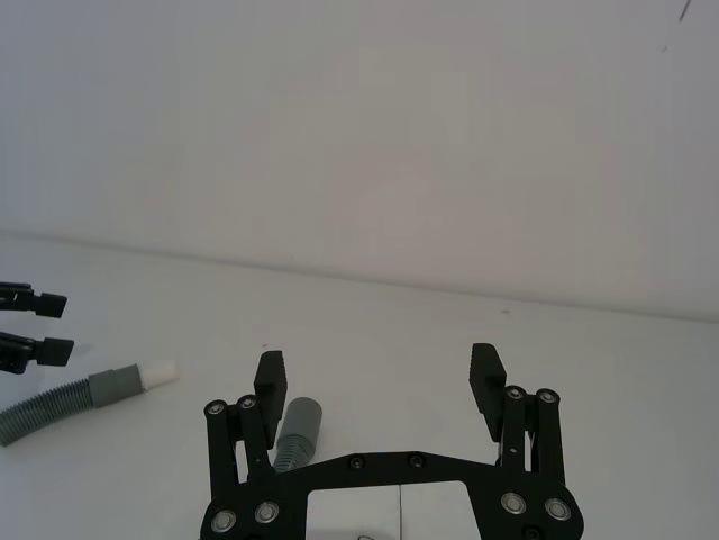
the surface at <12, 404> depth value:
38.2 centimetres
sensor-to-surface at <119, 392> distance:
38.3 centimetres
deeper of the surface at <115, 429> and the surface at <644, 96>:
the surface at <644, 96>
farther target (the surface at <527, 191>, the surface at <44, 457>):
the surface at <527, 191>
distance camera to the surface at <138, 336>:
46.2 centimetres
